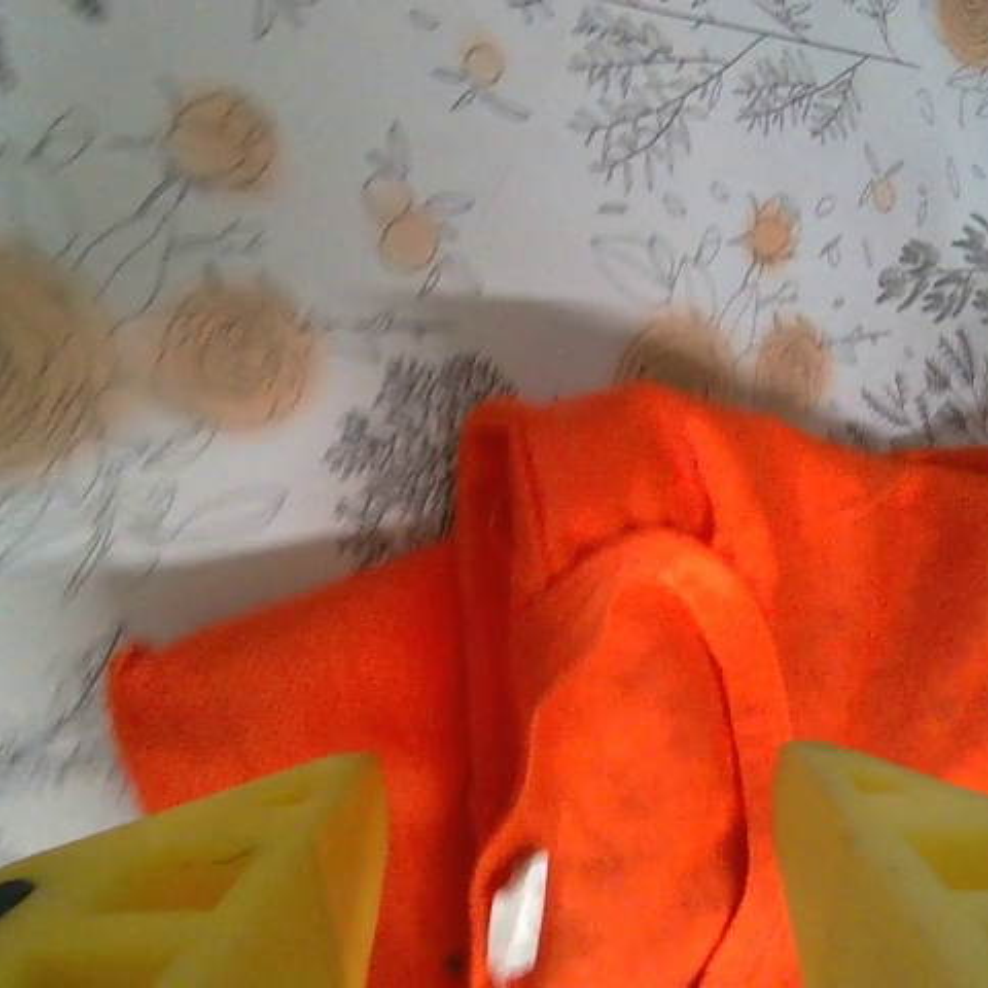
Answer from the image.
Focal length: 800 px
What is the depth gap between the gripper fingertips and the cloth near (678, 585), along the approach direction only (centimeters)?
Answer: 9 centimetres
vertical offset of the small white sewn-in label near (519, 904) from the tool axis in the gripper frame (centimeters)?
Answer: 8 centimetres down
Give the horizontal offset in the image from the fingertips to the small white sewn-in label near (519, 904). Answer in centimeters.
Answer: 1 centimetre to the left
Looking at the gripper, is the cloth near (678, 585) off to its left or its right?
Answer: Right
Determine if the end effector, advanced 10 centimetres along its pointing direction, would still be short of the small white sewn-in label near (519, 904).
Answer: No
